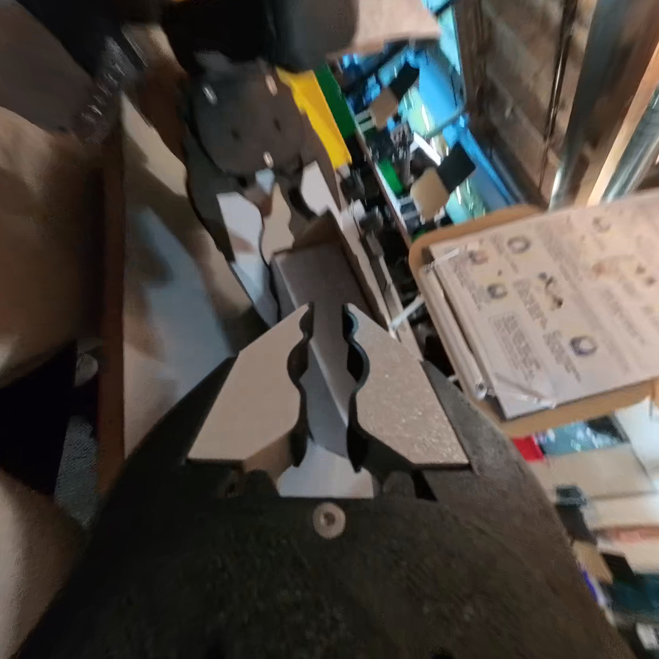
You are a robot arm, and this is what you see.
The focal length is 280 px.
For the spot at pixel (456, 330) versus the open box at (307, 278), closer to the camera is the open box at (307, 278).
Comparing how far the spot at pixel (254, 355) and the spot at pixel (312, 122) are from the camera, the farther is the spot at pixel (312, 122).
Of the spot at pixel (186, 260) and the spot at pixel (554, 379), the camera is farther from the spot at pixel (554, 379).
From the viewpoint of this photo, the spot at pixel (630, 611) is 3771 mm away.
